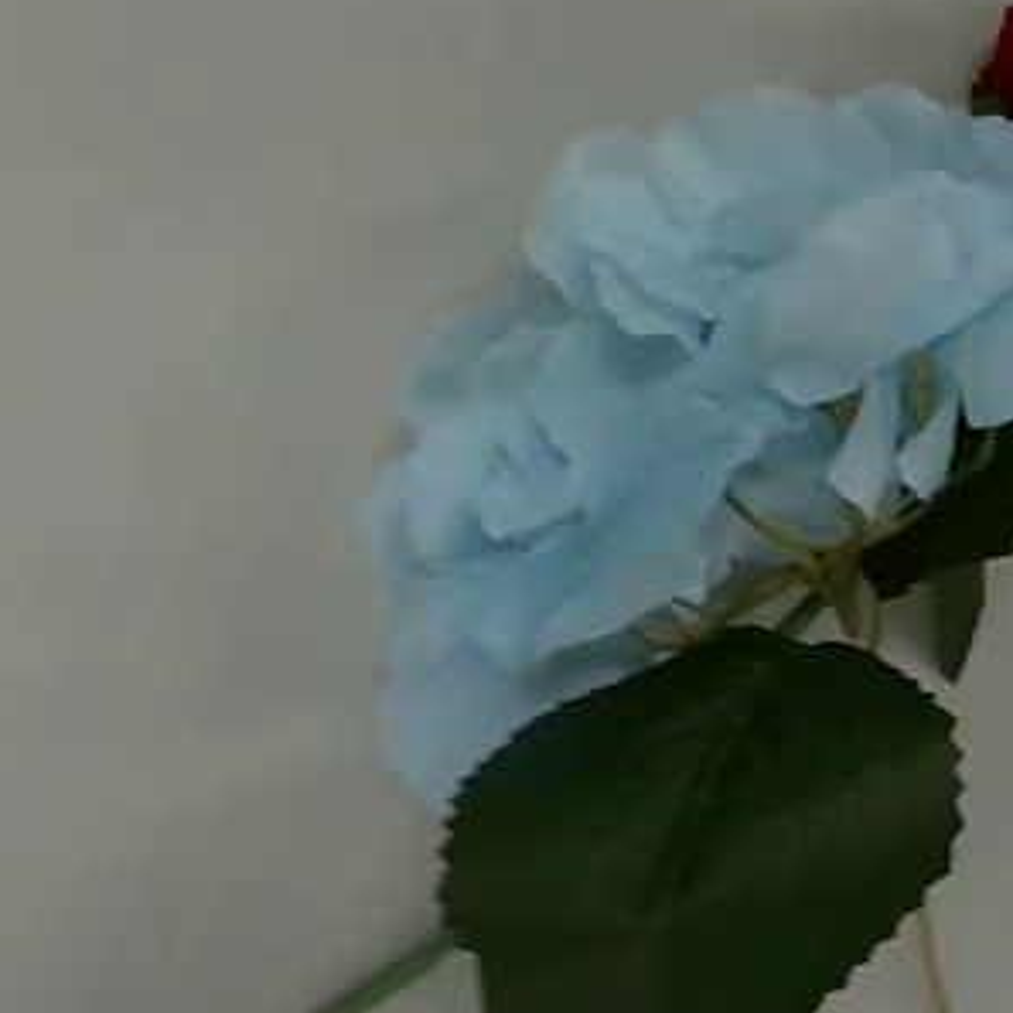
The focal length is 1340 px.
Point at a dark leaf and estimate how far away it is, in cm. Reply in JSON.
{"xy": [728, 844], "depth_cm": 22.4}
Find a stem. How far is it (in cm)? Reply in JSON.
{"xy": [929, 943], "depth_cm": 33.3}
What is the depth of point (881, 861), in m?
0.22
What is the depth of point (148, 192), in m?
0.26
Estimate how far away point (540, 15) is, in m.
0.28
